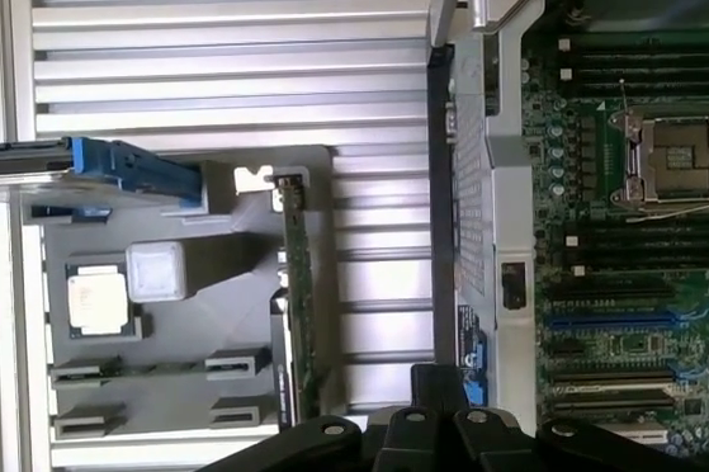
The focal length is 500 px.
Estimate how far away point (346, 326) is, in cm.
38.0
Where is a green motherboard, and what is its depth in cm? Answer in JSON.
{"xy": [666, 137], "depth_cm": 35.5}
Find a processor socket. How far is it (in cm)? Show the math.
Position in the image: (682, 160)
Edges: (677, 107), (679, 204)
Span in the image = sqrt((679 - 677)^2 + (204 - 107)^2) = 97 px
Actual span ≈ 6.9 cm
Distance = focal length * actual span / span in the image = 500 * 6.9 / 97 = 35.6 cm
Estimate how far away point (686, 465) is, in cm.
9.3
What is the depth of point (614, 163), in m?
0.356
